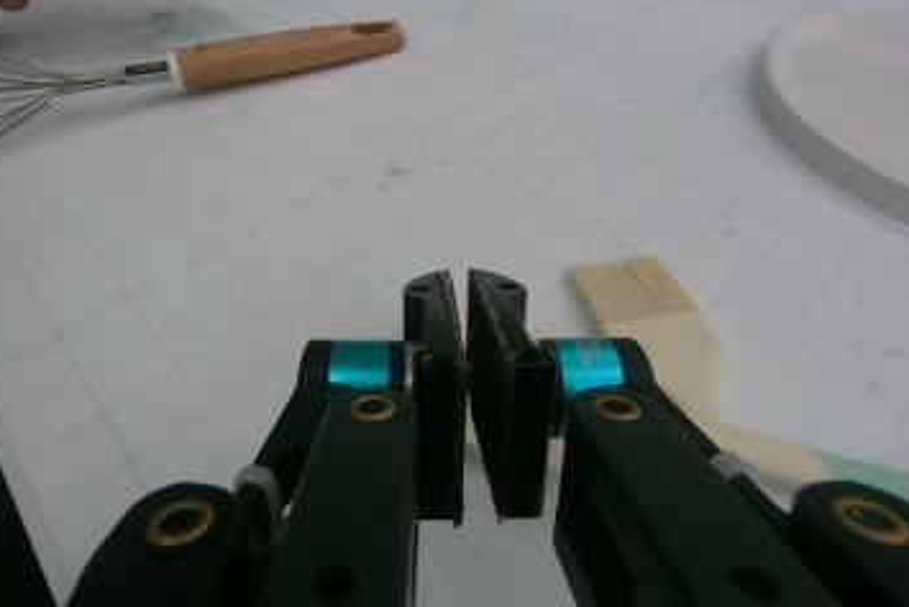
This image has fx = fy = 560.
**Question:** For a person standing opposite the camera and facing it, which side of the teal-handled brush seen at (x=641, y=306) is the wooden handle seen at (x=218, y=62) on from their point of view, right or left?
(A) left (B) right
**Answer:** B

**Question:** If a detector's box slid from the teal-handled brush seen at (x=641, y=306) onto the wooden handle seen at (x=218, y=62) by mistake, did it slide right or left?
(A) left (B) right
**Answer:** A

**Question:** If depth keying removed only the more distant of the wooden handle seen at (x=218, y=62) and the teal-handled brush seen at (x=641, y=306), would the teal-handled brush seen at (x=641, y=306) disappear from the picture?
(A) no (B) yes
**Answer:** A

**Question:** Scanning the photo from top to bottom, which of the teal-handled brush seen at (x=641, y=306) or the wooden handle seen at (x=218, y=62) would you reach first?
(A) the teal-handled brush (B) the wooden handle
**Answer:** B

